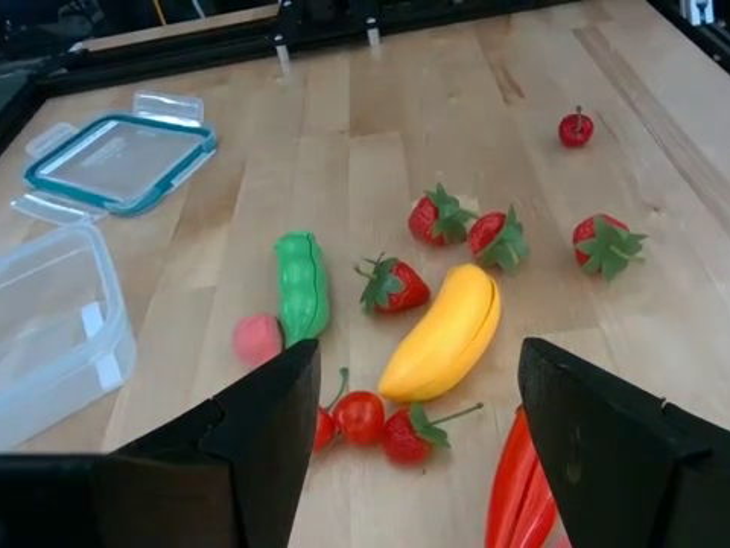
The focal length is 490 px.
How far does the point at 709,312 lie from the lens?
0.26 m

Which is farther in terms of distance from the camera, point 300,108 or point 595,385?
point 300,108

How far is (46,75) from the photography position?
622mm

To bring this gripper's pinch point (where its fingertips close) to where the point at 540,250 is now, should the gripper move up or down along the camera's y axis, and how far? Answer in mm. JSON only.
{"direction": "up", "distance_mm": 35}

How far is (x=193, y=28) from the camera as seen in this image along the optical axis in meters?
0.67

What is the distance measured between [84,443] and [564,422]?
278mm

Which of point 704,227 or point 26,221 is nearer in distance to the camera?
point 704,227

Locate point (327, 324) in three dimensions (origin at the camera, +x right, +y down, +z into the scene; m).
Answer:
(-0.022, 0.031, 0.301)

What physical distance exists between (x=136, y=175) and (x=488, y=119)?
316 mm

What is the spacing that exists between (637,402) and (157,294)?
1.085 ft

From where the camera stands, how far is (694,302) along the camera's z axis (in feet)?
0.87

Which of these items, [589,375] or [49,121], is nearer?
[589,375]

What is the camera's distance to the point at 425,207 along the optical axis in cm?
31.6

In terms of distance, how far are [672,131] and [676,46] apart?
14.5 centimetres

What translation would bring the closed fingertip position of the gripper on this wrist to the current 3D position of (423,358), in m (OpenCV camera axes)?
(0.016, 0.021, 0.132)

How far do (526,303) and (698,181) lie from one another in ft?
0.53

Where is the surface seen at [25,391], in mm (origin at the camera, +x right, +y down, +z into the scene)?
(-174, 61, 255)

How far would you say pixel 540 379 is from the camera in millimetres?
93

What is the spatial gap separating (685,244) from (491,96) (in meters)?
0.22

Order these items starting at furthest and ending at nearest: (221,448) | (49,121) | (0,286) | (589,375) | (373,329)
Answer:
(49,121) > (0,286) > (373,329) > (589,375) > (221,448)

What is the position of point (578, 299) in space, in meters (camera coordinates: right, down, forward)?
(0.124, 0.015, 0.281)

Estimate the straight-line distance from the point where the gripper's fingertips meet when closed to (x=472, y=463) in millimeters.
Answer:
144

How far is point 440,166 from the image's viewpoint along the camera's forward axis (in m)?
0.39

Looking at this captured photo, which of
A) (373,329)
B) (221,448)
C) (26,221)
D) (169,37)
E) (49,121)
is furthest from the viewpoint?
(169,37)

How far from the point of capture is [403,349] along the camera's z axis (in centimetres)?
25.0

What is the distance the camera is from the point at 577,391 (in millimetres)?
80

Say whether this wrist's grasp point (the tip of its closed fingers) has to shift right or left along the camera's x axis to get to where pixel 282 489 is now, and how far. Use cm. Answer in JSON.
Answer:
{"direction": "left", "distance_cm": 2.7}
